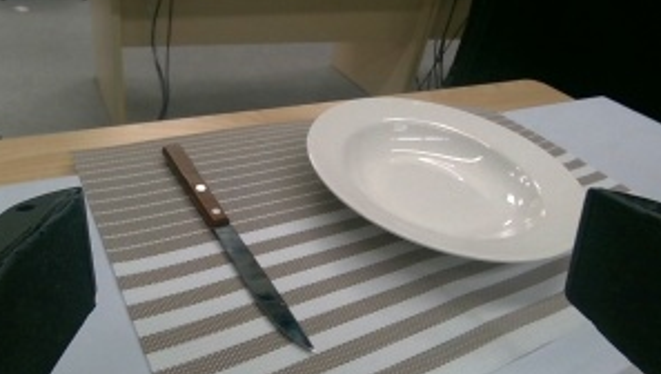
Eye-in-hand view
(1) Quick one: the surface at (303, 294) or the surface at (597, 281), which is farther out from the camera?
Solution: surface at (303, 294)
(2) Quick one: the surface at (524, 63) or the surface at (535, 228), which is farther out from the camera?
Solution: surface at (524, 63)
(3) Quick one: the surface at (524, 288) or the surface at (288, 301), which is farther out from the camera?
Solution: surface at (524, 288)
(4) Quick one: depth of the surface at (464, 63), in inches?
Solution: 64.2
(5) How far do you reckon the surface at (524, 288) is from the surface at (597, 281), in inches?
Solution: 10.3
